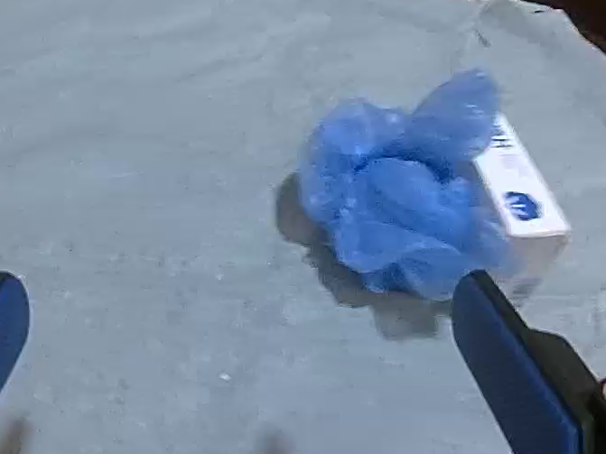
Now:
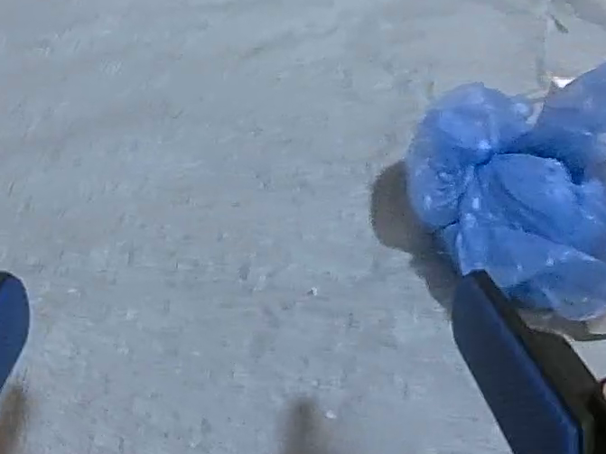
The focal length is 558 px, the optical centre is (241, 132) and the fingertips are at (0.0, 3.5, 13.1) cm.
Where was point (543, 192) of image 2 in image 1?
[408, 190]
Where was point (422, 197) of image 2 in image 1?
[308, 197]
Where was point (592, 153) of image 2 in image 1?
[453, 156]
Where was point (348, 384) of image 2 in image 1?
[242, 353]
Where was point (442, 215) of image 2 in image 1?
[324, 212]
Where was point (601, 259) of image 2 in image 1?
[458, 248]
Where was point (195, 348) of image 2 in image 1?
[118, 322]
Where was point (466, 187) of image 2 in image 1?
[345, 187]
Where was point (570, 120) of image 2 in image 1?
[431, 127]
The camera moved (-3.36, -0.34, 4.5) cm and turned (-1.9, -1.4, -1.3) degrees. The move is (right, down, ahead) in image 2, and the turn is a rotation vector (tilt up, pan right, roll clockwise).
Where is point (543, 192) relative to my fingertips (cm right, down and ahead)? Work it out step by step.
In image 1: (408, 190)
Lens distortion: too large to triangulate
Depth by eye ≈ 17.7 cm
Right of the camera ≈ 10.7 cm
Down from the camera ≈ 2.1 cm
Offset = (right, down, depth) - fingertips = (10.7, 2.1, 17.7) - (0.0, 3.5, 13.1) = (10.7, -1.4, 4.6) cm
Is that point where the fingertips would close? no
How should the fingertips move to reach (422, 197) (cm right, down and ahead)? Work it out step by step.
In image 1: (308, 197)
Lens distortion: small
Corrected for the turn = (308, 197) rotated by (1.9, 1.4, 1.3) degrees = (320, 180)
Parallax in x = 320 - 422 = -102 px
Pixels from centre = 320 - 241 = 79 px
Depth = (focal length · move right - pixels from centre · move ahead) / parallax = (558 · (-3.36) - 79 · 4.5) / (-102) = (-1874.88 - 355.5) / (-102) = -2230.38 / (-102) = 21.9 cm
Right of the camera ≈ 7.4 cm
Down from the camera ≈ 2.6 cm
Offset = (right, down, depth) - fingertips = (7.4, 2.6, 21.9) - (0.0, 3.5, 13.1) = (7.4, -0.9, 8.8) cm
Is that point where the fingertips would close? no
